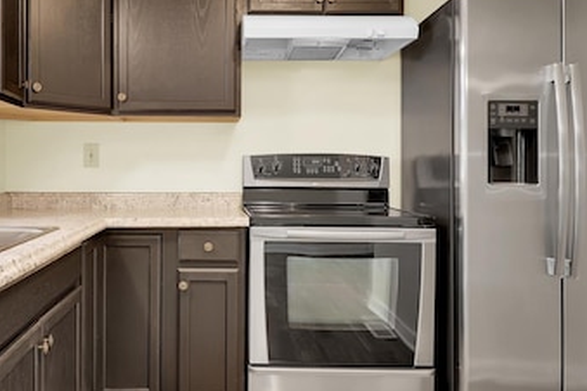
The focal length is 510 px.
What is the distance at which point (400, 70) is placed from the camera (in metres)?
2.91

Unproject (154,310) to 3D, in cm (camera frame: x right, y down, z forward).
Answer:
(-61, 50, 216)

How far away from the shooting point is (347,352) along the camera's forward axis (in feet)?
7.45

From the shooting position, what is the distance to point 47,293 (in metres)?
1.39

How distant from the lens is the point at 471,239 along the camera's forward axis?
2.22m

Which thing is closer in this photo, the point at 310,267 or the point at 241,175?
the point at 310,267

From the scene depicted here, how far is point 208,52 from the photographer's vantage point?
2410 millimetres

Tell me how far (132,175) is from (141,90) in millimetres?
534

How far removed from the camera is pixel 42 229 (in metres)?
1.66

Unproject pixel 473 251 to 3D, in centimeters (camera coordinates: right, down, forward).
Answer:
(70, 22, 222)

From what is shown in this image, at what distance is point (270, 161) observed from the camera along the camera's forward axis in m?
2.77

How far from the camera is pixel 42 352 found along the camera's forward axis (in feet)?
4.40

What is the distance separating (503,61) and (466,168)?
45cm

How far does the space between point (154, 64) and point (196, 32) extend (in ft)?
0.83

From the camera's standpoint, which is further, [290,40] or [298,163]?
[298,163]

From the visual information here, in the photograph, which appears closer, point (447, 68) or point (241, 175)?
point (447, 68)

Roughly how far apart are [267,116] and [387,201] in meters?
0.78

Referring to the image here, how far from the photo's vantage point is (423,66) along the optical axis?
8.48ft

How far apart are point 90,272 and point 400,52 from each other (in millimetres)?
1982

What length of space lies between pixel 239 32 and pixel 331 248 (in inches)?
43.5

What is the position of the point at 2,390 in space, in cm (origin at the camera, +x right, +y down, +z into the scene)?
(-65, 44, 106)
